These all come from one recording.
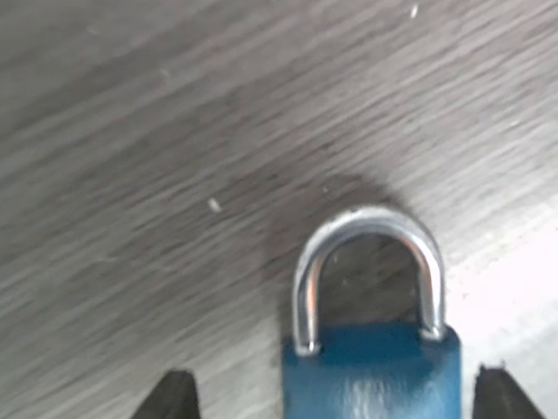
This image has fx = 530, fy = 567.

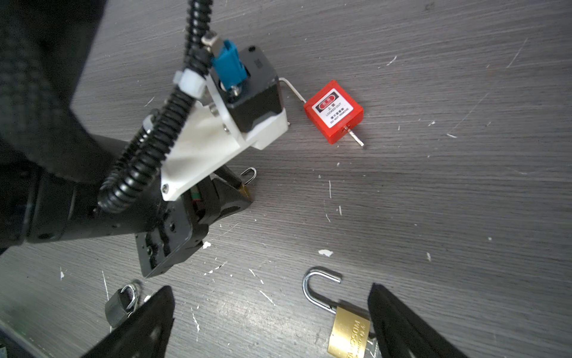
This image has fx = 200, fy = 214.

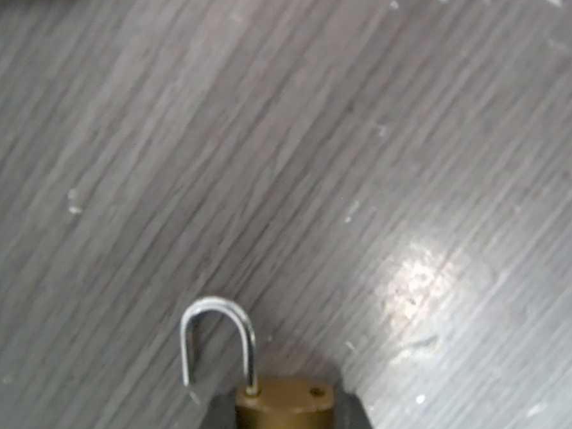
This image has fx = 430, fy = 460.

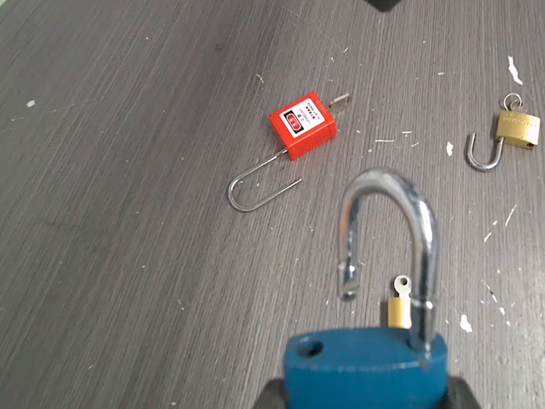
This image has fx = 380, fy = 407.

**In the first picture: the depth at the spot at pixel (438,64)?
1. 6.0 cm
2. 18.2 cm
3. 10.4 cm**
3.

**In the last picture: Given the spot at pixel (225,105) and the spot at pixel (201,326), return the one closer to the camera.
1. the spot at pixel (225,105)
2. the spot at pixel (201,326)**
2.

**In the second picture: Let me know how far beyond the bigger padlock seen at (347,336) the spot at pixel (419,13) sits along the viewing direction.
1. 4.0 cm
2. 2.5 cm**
1.

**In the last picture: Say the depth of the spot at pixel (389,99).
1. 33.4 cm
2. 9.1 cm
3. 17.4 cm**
1.

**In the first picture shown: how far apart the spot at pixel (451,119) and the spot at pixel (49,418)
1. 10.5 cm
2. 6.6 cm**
1.

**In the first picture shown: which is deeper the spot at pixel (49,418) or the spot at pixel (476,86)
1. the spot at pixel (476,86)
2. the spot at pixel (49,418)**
2.

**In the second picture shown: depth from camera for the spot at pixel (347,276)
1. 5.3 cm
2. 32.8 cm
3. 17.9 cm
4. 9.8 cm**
3.

